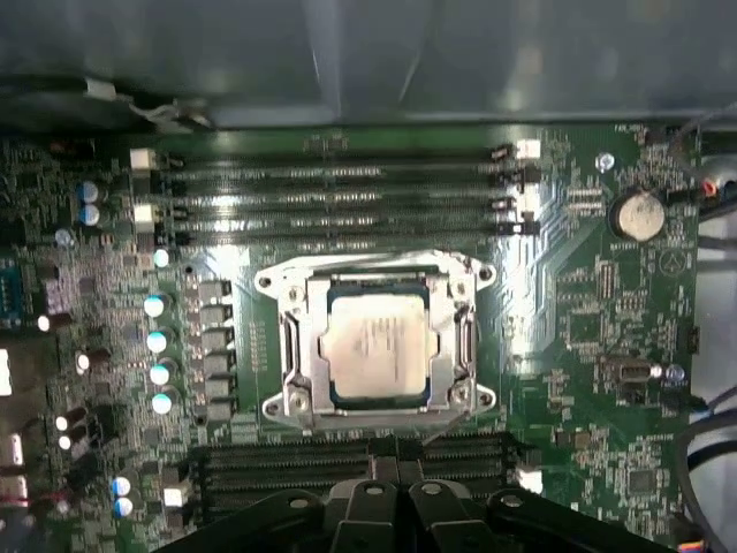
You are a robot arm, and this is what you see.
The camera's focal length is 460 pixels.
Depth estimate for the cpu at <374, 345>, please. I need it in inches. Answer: Estimated at 7.6 in.
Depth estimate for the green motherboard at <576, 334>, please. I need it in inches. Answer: Estimated at 8.0 in.
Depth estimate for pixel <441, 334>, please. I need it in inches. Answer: Estimated at 7.6 in.
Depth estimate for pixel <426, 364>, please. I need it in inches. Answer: Estimated at 7.7 in.
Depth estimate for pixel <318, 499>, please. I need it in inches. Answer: Estimated at 4.2 in.
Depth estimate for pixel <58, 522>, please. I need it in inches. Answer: Estimated at 8.0 in.
